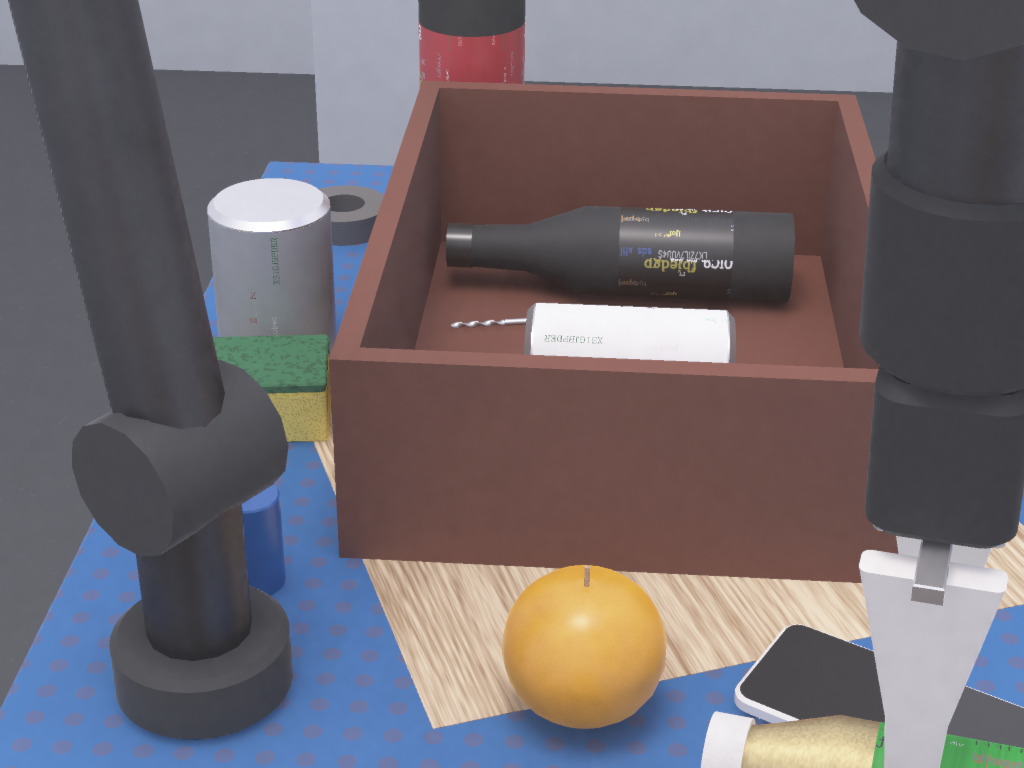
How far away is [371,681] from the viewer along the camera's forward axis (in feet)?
2.608

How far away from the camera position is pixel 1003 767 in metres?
0.526

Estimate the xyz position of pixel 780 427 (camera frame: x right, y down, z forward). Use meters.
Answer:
(0.132, 0.021, 0.822)

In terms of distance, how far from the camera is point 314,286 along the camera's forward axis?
101.3 centimetres

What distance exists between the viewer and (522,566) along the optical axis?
87.5 cm

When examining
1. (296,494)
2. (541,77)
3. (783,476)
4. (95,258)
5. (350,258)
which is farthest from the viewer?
(541,77)

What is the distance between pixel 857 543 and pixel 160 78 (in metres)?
3.678

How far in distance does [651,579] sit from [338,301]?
0.366 metres

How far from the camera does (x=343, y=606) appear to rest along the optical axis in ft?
2.771

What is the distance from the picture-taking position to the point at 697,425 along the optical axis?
824mm

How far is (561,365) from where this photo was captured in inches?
32.16

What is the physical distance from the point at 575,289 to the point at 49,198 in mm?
2711

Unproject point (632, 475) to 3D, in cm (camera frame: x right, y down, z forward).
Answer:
(6.1, 4.6, 84.2)

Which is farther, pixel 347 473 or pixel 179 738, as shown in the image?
pixel 347 473

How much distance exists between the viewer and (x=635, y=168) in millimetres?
1173

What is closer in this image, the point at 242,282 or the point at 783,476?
the point at 783,476

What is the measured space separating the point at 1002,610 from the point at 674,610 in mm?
167
